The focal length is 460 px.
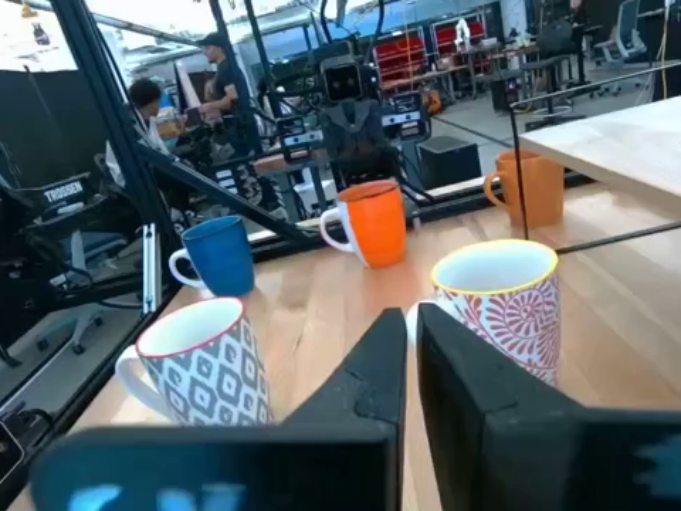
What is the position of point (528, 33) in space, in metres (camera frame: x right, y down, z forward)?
(1.636, -1.928, 3.916)

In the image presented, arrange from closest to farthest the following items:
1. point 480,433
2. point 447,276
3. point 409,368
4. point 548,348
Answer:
point 480,433 → point 409,368 → point 548,348 → point 447,276

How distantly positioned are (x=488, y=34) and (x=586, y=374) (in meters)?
4.429

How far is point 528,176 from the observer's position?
1.951 ft

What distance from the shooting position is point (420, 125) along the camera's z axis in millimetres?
618

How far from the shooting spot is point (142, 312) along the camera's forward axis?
695mm

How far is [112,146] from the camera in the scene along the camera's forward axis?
0.692m

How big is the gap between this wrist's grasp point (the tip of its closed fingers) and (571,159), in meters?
0.318

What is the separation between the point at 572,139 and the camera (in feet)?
1.303

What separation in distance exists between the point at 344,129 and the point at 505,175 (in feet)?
0.755

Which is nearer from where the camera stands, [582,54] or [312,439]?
[312,439]

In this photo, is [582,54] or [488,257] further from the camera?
[582,54]

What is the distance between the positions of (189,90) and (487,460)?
3708mm

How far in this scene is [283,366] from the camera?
463mm

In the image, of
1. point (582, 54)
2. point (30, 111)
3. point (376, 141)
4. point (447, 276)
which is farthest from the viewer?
point (582, 54)

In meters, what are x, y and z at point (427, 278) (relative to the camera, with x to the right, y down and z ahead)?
(0.107, 0.029, 0.558)

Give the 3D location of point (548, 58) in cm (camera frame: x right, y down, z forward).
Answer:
(165.9, -156.5, 358.6)

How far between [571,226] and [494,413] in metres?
0.601

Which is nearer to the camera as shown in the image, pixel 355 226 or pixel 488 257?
pixel 488 257

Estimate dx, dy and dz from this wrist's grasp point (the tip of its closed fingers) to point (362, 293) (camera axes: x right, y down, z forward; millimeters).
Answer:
(13, 28, 463)

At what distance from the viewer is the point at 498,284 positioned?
1.063 feet

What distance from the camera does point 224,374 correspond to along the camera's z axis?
0.322 metres

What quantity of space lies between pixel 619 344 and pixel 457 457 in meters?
0.356

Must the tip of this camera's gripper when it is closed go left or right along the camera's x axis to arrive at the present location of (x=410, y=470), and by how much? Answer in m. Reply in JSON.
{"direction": "right", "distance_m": 0.032}

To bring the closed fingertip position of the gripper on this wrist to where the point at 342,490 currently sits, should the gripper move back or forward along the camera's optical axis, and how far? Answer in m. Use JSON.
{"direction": "back", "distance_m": 0.073}

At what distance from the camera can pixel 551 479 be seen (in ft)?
0.146

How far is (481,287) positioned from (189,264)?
1.618 ft
